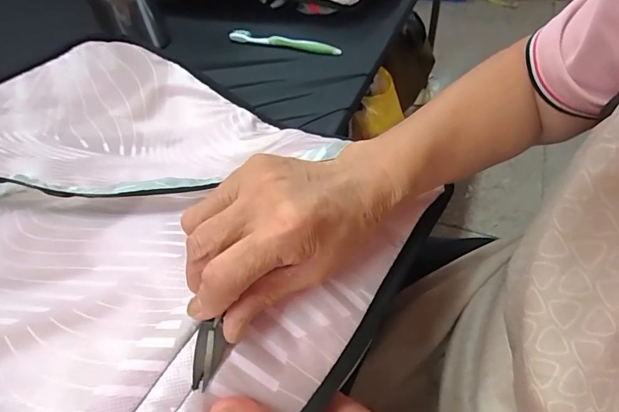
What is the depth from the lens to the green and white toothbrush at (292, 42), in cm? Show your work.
Edges: (228, 35), (342, 51)
True size across the view ≈ 18.5 cm
Size in pixels = √((342 − 228)² + (51 − 35)²) = 115 px
Focal length ≈ 410 px
Depth = focal length × true size / size in pixels = 410 × 18.5 / 115 = 66.0 cm
